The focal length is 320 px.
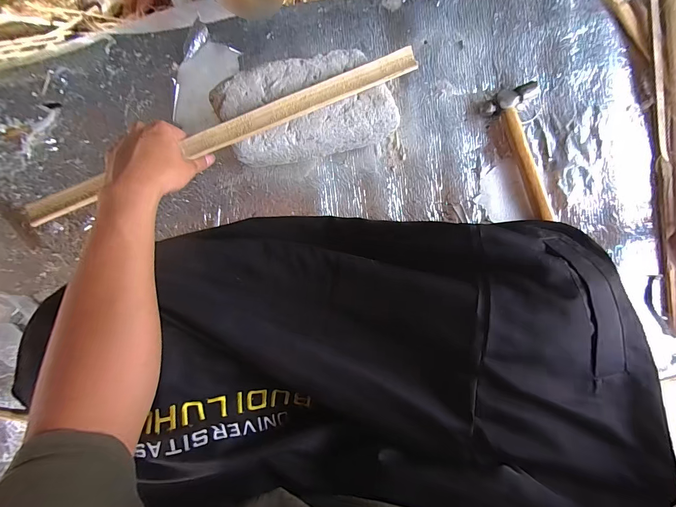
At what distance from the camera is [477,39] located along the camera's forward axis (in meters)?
0.478

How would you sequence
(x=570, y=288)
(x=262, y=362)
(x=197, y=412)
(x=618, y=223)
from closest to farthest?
(x=570, y=288) → (x=197, y=412) → (x=262, y=362) → (x=618, y=223)

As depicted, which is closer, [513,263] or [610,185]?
[513,263]

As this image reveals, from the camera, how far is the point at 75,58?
1.791 ft

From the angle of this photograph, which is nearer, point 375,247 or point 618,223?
point 375,247

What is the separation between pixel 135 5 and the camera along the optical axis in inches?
39.70

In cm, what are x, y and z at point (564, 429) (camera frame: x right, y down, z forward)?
(20.7, 16.0, 28.8)

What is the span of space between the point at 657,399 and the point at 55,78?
93.0 cm

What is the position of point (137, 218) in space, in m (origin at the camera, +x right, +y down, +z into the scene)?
(-0.198, -0.034, 0.311)

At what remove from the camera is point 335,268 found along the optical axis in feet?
1.231

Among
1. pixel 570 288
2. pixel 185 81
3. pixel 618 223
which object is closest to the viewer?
pixel 570 288

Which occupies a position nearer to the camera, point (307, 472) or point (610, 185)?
point (307, 472)

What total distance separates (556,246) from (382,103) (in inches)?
10.29

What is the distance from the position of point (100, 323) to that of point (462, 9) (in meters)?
0.618

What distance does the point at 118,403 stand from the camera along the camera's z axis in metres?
0.275

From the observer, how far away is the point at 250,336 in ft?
1.214

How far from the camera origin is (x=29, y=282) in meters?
0.552

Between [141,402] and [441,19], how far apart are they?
63.0 cm

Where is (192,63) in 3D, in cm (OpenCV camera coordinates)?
(-24.3, -31.8, 52.7)

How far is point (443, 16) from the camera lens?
481mm

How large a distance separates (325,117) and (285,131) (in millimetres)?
55

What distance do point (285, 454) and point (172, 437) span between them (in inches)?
4.53

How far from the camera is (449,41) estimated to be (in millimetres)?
481
